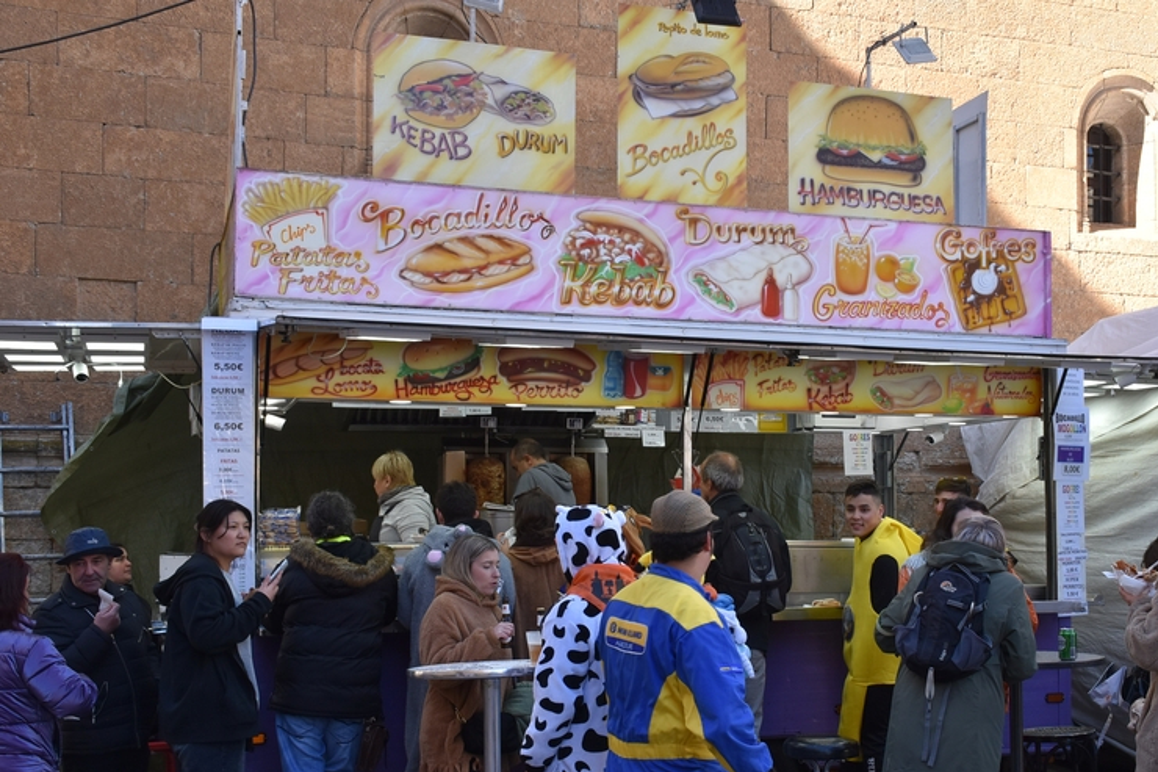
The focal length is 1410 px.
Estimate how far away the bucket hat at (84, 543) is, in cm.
560.0
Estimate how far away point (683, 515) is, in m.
4.433
